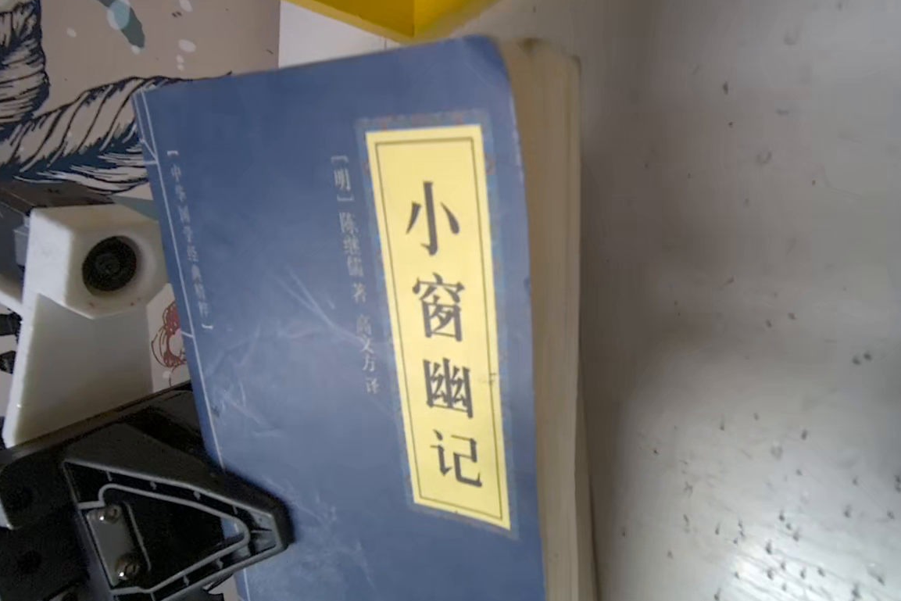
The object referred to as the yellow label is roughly 4 inches long.
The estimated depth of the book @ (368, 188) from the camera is 5 inches.
